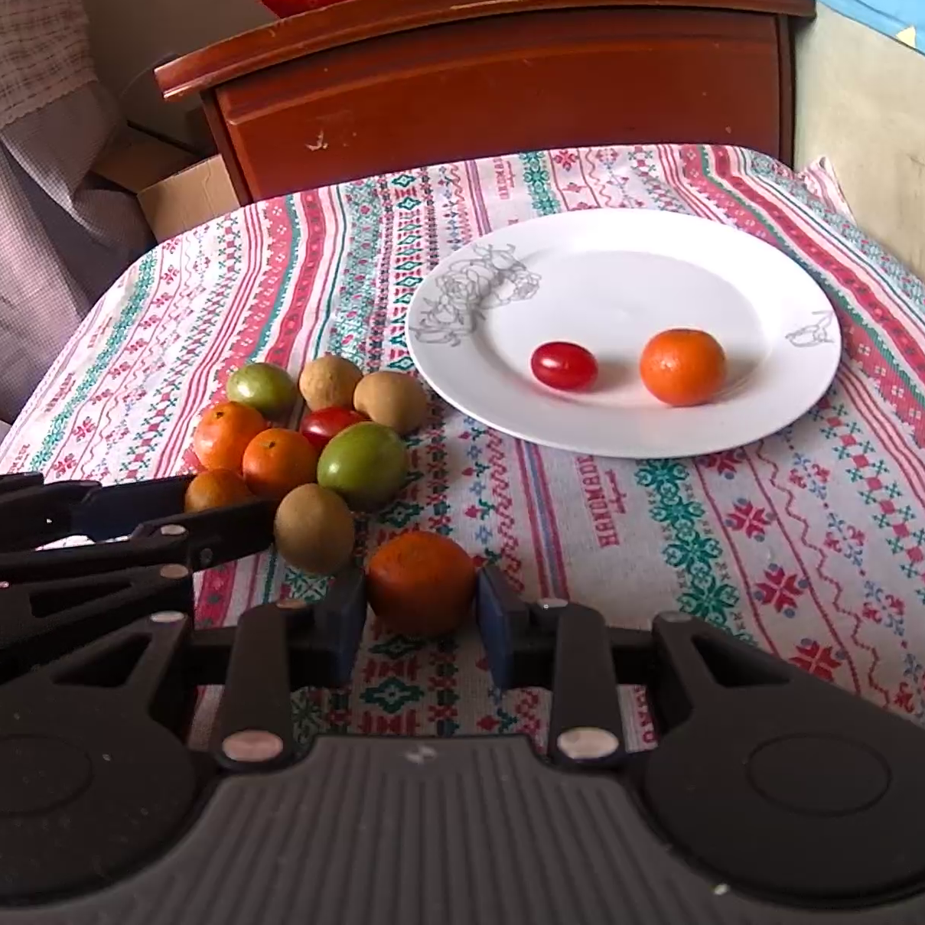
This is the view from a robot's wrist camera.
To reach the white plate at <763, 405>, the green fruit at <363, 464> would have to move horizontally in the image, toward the right.
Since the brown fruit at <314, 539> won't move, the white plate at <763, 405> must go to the left in the image to meet it.
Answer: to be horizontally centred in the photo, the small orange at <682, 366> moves left.
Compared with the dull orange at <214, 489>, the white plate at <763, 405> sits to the right in the photo.
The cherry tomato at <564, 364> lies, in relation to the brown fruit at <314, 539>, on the right side of it in the image.
